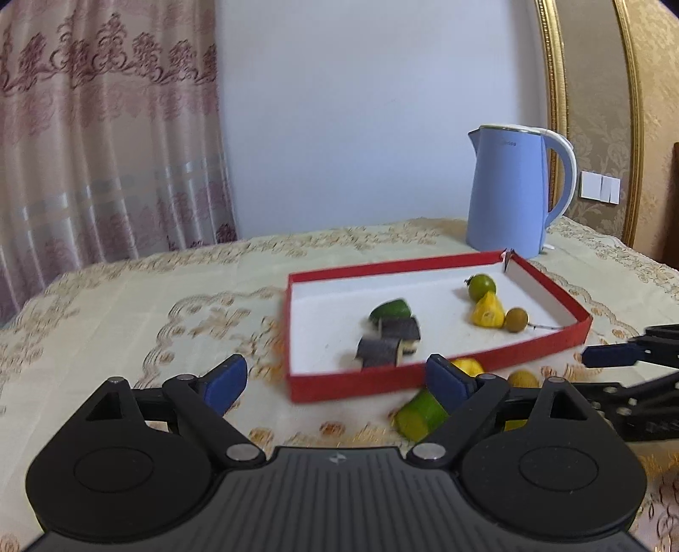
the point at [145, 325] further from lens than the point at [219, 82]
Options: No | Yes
No

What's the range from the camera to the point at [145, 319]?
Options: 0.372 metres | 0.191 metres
0.372 metres

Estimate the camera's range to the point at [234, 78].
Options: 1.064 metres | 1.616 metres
1.064 metres

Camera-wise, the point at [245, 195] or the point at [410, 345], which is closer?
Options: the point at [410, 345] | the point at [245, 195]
the point at [410, 345]

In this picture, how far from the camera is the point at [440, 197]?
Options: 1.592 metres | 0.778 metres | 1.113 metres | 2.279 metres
1.113 metres

